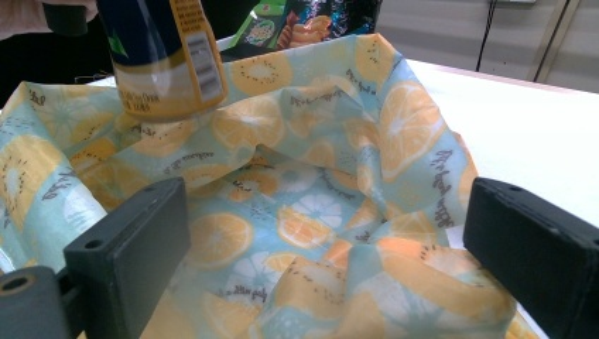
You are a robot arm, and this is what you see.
Between pixel (x=295, y=74) and pixel (x=149, y=102), the one lying at greater depth is pixel (x=295, y=74).
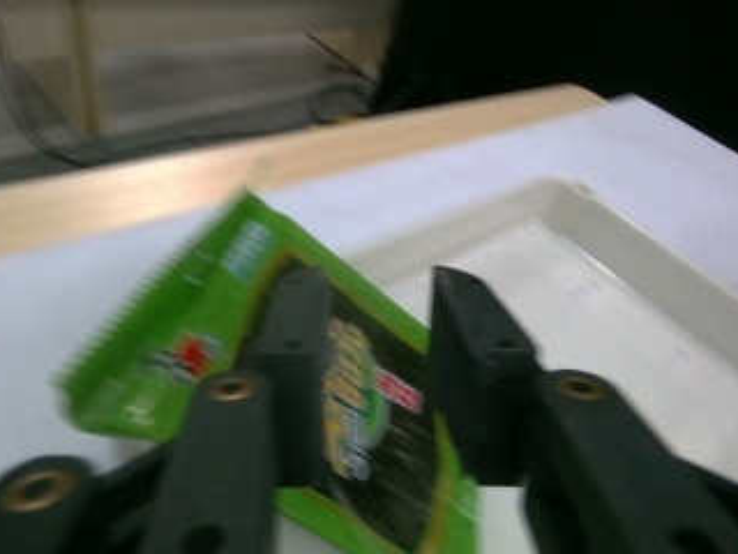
Between pixel (x=282, y=111) and pixel (x=157, y=118), the one lying at greater depth is pixel (x=282, y=111).
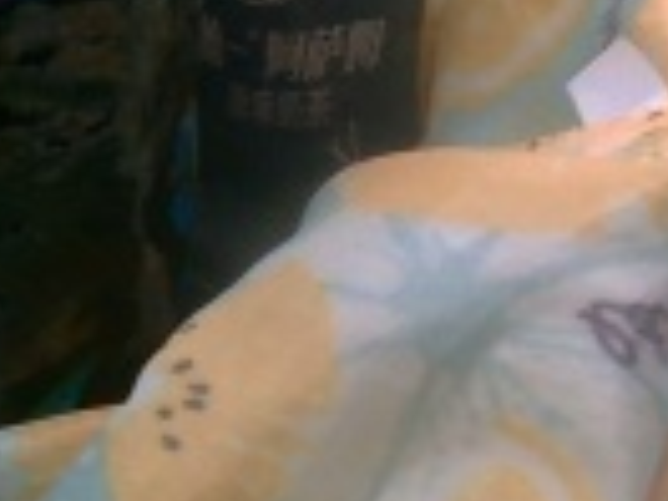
Between pixel (x=290, y=189) and pixel (x=240, y=457), the one lying at greater depth is pixel (x=290, y=189).
